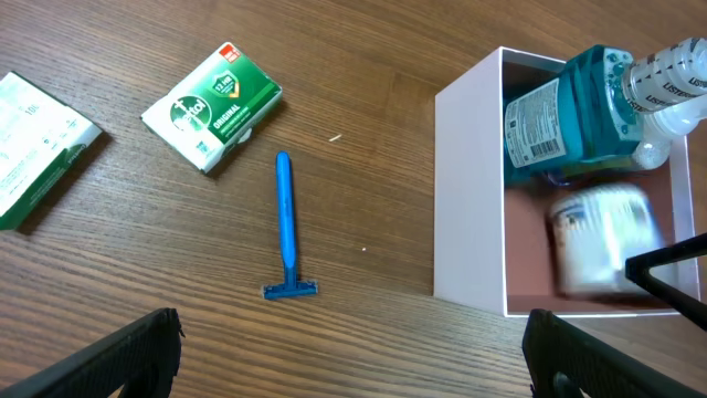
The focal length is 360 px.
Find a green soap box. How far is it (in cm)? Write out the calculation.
Location: (212, 105)
Opposite edges: (173, 149), (257, 65)
Size in pixels = √((257 − 173)² + (149 − 65)²) = 119 px
Real size ≈ 8.7 cm
Depth = focal length × real size / size in pixels = 360 × 8.7 / 119 = 26.3 cm
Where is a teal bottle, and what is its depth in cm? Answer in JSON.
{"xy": [563, 105], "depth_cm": 25.5}
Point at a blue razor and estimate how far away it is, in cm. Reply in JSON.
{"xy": [286, 226], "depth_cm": 27.5}
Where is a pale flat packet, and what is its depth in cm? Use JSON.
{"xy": [32, 144], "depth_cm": 22.3}
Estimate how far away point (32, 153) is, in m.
0.223
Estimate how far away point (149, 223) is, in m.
0.260
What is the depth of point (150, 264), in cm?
25.8
